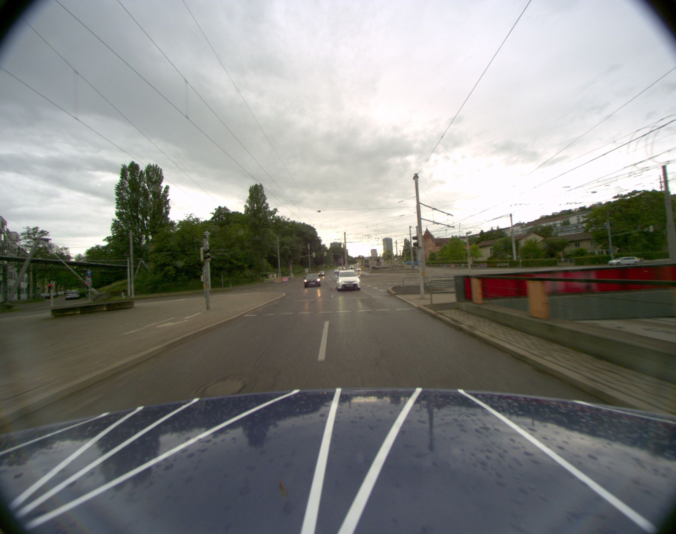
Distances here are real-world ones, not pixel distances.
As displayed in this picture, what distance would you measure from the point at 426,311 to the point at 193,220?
51.8 metres

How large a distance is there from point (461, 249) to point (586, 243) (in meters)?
28.8

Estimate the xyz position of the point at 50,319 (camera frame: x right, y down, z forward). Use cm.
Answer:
(-1901, 327, 1562)

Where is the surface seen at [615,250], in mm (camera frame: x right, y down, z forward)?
(66055, -4677, 56812)

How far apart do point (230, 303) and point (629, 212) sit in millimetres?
77814

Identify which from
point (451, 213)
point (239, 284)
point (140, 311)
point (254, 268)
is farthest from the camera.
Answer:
point (254, 268)

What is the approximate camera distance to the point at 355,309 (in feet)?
29.9

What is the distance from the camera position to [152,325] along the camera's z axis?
32.6ft

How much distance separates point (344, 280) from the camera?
1896 cm

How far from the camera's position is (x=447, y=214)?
25143mm

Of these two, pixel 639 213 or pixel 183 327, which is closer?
pixel 183 327

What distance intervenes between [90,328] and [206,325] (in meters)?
10.2

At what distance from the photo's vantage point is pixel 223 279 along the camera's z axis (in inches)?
1812

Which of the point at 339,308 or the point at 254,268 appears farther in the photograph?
the point at 254,268

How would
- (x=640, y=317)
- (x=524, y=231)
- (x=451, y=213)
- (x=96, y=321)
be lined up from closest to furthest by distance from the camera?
(x=640, y=317), (x=96, y=321), (x=451, y=213), (x=524, y=231)

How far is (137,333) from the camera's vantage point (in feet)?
25.8

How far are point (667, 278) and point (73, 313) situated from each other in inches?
1117

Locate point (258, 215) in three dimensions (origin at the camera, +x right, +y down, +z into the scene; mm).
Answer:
(-16531, -11031, 48651)

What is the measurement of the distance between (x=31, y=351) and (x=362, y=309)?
43.2 feet

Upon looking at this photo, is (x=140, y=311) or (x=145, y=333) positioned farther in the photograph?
(x=140, y=311)

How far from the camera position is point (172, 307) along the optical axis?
1610 cm

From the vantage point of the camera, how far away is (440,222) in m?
23.3

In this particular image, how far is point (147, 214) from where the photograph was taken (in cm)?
5578
